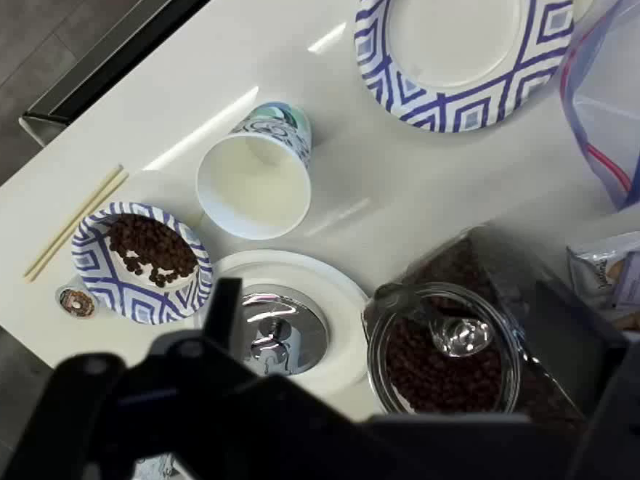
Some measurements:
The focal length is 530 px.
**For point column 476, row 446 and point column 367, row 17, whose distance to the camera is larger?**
point column 367, row 17

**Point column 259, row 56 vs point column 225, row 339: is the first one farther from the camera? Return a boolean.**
true

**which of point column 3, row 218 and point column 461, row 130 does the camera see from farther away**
point column 3, row 218

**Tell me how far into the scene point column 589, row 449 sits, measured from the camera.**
8.0 cm

